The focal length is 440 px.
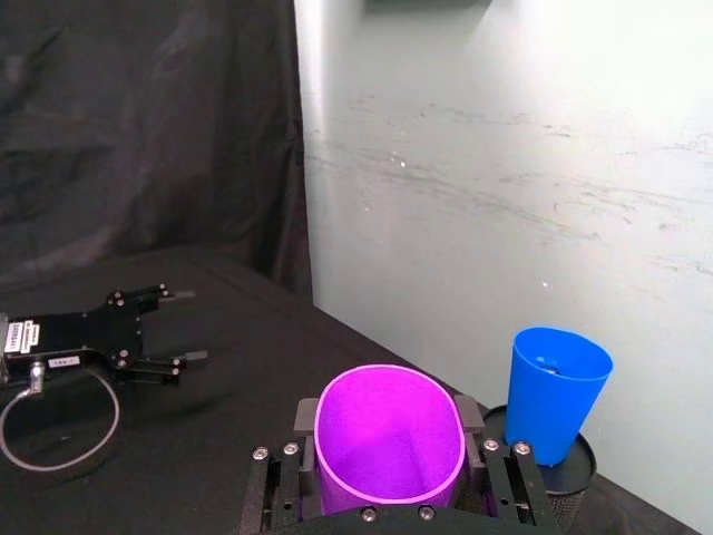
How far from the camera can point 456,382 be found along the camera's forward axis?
91.8 cm

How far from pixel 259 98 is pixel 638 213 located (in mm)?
685

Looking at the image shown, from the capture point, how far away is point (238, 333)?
0.609m

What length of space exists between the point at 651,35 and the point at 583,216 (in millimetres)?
242

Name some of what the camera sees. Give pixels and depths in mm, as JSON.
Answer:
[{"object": "blue cup", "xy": [556, 392], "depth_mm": 273}, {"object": "purple cup", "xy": [390, 459], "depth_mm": 172}]

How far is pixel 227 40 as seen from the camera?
30.96 inches

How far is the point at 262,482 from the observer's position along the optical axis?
0.127 meters

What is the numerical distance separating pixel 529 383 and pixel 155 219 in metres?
0.743

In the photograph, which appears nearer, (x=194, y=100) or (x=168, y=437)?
(x=168, y=437)

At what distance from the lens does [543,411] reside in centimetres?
28.4

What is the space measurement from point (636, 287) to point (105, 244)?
873mm

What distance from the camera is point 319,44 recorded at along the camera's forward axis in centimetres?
93.3

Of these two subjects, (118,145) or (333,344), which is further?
(118,145)

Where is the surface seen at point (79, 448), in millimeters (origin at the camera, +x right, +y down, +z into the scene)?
(-258, 169, 406)

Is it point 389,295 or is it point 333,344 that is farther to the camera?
point 389,295

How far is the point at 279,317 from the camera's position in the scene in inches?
25.87

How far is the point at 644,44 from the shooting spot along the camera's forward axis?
54.7cm

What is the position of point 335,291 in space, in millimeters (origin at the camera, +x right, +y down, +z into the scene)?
(-51, 59, 1115)
